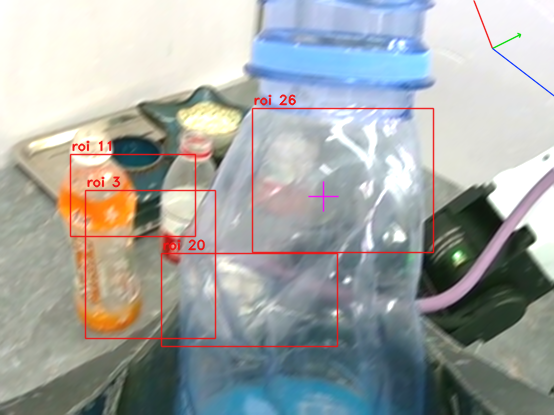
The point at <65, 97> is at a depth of 80.3 cm.
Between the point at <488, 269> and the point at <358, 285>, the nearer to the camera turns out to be the point at <358, 285>.
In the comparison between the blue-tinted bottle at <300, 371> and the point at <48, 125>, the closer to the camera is the blue-tinted bottle at <300, 371>.
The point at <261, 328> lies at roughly 9.9 cm from the camera.
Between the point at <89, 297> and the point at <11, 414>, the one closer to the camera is the point at <11, 414>.
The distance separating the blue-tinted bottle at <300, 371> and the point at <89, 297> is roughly 45.2 cm.
